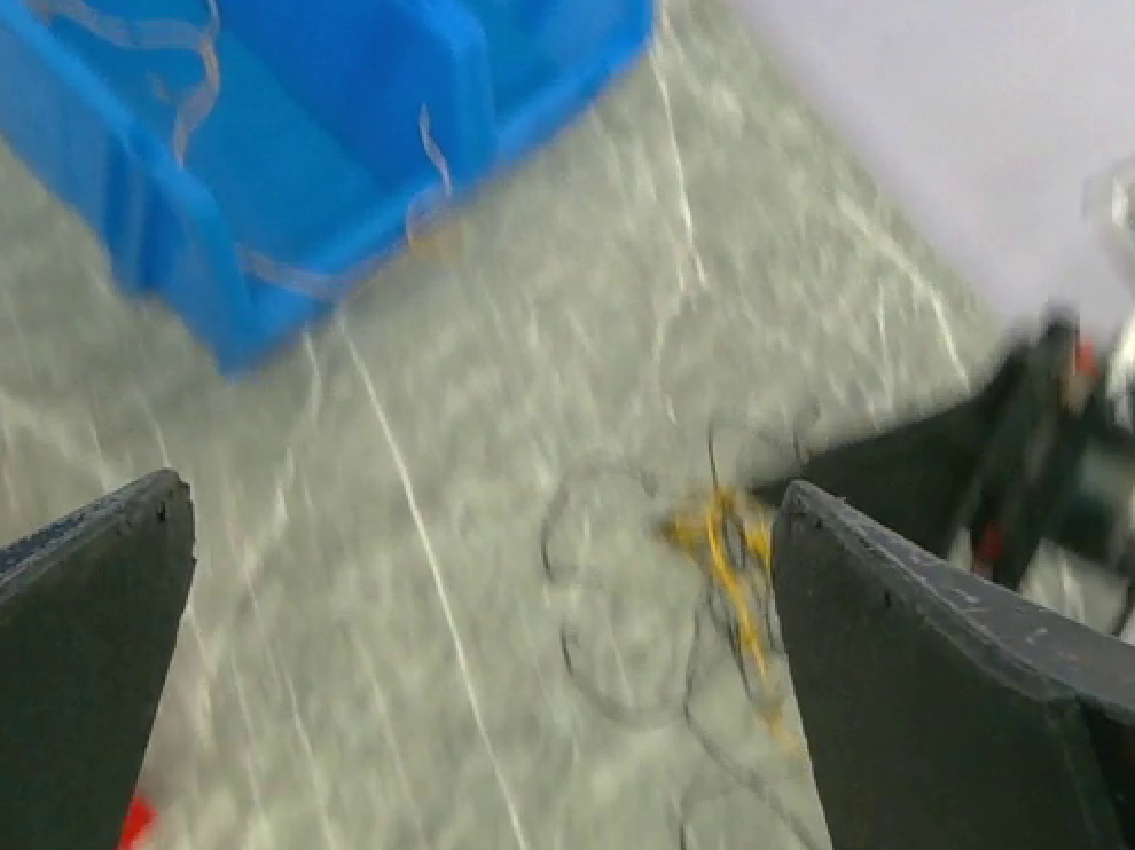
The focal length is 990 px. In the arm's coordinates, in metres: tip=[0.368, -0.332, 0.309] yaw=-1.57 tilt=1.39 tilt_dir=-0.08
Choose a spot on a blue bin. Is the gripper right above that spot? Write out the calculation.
Blue bin: at (406, 60)
Going straight down, the gripper lands at: (224, 745)
Gap right in the image ≈ 0.025 m
Gap up in the image ≈ 0.276 m
Image right, in the arm's axes = (cos(yaw), sin(yaw)) = (cos(-1.57), sin(-1.57)) = (0.001, -1.000)
Image up, in the arm's axes = (-sin(yaw), cos(yaw)) = (1.000, 0.001)
Move = gap right · image right + gap up · image up = 0.025 · (0.001, -1.000) + 0.276 · (1.000, 0.001) = (0.276, -0.025) m
New position = tip + move = (0.368, -0.332) + (0.276, -0.025) = (0.644, -0.357) m
Length of the move = √(0.276² + (-0.025)²) = 0.277 m
Lined up (within 0.02 m)? 0.277 ≥ 0.02, so no
